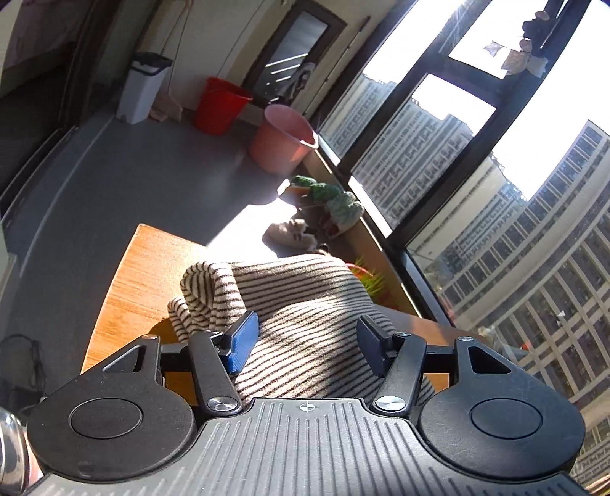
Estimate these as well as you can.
how far away is the wooden counter at column 126, row 298 from the camera in this shot
The depth is 0.16 metres.

In this picture, how far from the camera is the grey floor at column 152, row 171?
About 1.13 metres.

Could you work out the distance between point column 509, row 217 and point column 273, row 75?
Just about 1.81 metres.

